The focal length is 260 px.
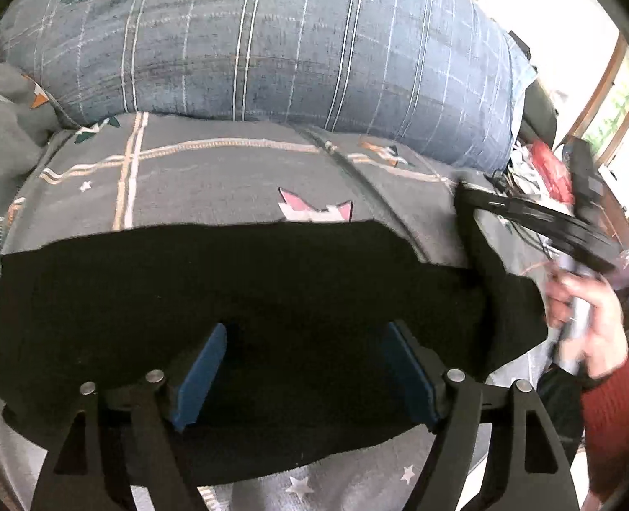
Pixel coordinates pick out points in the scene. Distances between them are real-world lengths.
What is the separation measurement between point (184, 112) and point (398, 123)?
367mm

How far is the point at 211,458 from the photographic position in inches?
3.34

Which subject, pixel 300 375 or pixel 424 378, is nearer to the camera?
pixel 424 378

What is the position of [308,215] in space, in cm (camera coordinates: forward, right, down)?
(21.8, -0.5, -3.4)

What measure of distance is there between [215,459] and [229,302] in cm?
8.3

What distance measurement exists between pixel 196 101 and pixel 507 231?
21.64 inches

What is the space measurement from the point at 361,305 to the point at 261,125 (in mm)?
279

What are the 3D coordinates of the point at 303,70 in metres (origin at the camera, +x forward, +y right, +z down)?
(0.299, -0.013, -0.263)

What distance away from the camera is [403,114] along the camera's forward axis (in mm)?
405

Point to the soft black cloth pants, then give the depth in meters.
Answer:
(243, 282), 0.137 meters

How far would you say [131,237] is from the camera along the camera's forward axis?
123mm

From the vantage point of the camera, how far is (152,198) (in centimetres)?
17.6

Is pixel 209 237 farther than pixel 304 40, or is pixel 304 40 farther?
pixel 304 40

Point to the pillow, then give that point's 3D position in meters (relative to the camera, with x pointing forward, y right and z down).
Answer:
(277, 52), at (0.267, -0.048, -0.275)

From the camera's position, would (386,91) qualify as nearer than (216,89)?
No

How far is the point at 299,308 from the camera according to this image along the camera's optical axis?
139mm

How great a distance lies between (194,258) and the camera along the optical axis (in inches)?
5.27

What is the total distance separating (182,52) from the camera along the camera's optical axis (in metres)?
0.216

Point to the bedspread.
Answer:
(218, 182)

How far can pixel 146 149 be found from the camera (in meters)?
0.212
